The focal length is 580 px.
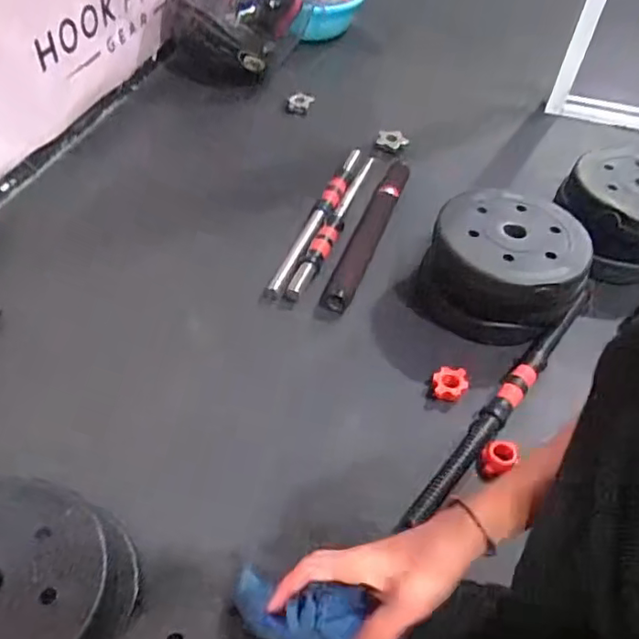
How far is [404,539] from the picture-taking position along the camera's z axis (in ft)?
1.506

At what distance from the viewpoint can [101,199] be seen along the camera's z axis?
1.298 m

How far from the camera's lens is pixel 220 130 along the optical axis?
1286 mm

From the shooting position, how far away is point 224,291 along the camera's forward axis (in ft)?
4.781

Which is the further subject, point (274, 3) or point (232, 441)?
point (274, 3)

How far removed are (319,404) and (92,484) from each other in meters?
0.309

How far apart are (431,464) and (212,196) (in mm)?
879

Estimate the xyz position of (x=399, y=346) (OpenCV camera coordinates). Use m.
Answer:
(0.119, 0.040, 0.866)

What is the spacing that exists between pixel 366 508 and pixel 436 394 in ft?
0.586

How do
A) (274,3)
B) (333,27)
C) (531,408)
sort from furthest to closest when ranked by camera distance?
(333,27)
(274,3)
(531,408)

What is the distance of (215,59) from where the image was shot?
4.228ft

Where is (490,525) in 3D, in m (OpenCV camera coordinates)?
(0.130, 0.157, 0.442)

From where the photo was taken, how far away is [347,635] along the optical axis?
43.5cm

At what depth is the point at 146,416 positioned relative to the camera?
76.4 centimetres

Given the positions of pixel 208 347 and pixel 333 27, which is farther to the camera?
pixel 333 27

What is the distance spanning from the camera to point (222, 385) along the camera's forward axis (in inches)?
30.21

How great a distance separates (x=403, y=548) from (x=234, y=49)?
113.3cm

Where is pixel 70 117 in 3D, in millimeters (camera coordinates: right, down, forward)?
(-528, -429, 1236)

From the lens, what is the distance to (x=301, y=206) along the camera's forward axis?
1.446m

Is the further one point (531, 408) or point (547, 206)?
point (547, 206)

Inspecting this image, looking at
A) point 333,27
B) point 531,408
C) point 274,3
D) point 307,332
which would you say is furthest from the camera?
point 333,27

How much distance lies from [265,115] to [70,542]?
0.979 meters

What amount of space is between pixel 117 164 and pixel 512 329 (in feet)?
3.149
